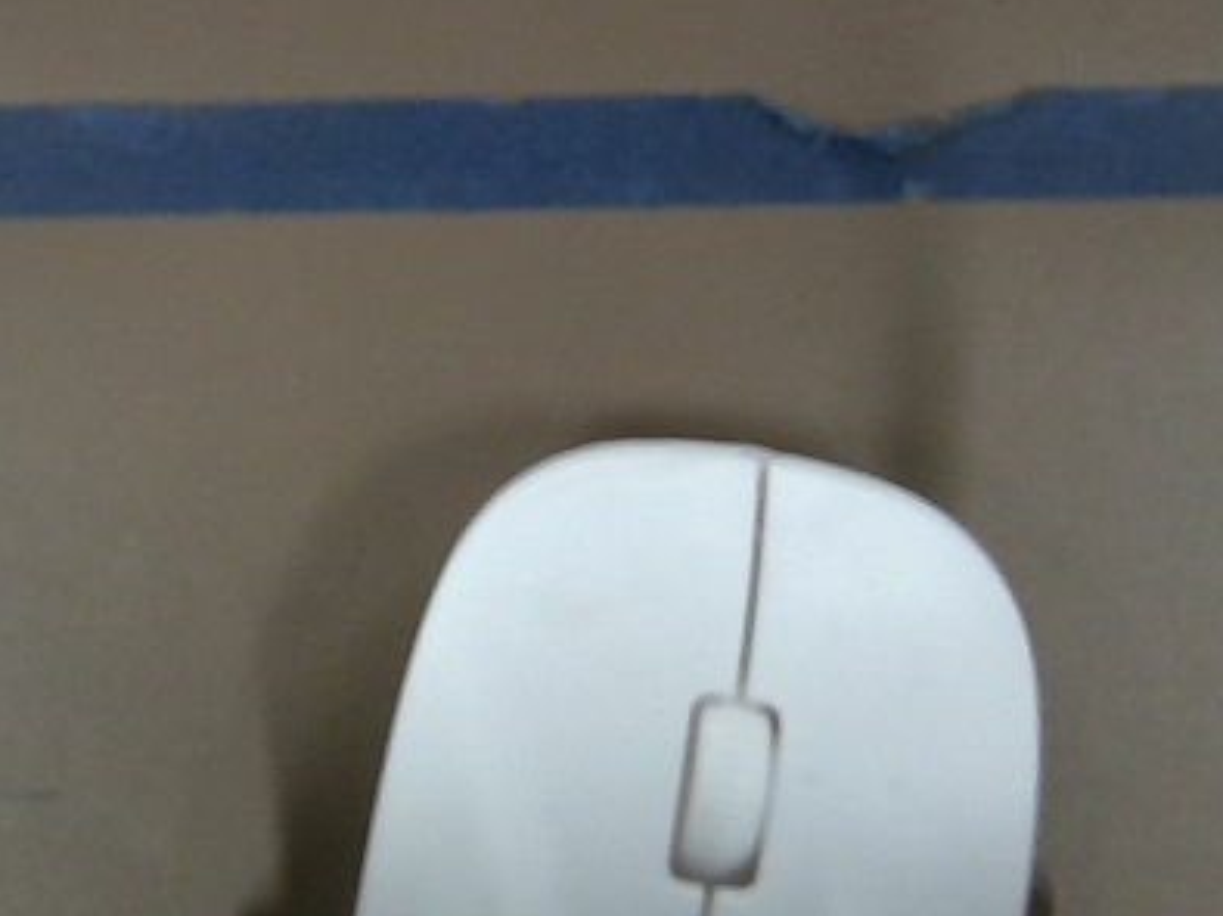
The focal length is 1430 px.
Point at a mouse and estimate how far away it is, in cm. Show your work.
Location: (687, 908)
Edges: (376, 805), (1023, 905)
Size in the image = sqrt((1023 - 376)^2 + (905 - 805)^2) = 655 px
Physical size ≈ 5.6 cm
Distance = focal length * physical size / size in the image = 1430 * 5.6 / 655 = 12.2 cm
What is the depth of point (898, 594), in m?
0.12
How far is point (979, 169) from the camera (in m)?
0.13
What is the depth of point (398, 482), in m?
0.14
